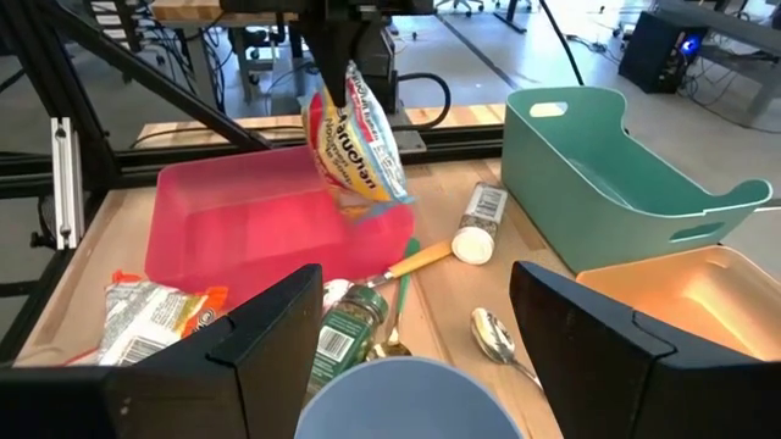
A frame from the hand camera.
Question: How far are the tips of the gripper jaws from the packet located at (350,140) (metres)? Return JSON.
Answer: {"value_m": 0.246}

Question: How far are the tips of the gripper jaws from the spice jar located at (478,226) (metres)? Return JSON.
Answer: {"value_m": 0.344}

